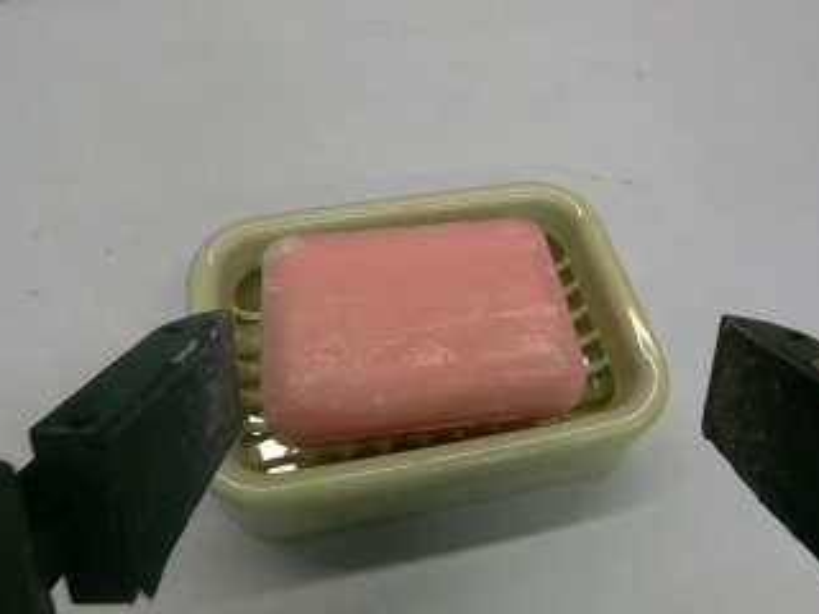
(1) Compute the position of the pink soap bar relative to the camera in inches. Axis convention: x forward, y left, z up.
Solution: 5.2, 0.0, -0.2
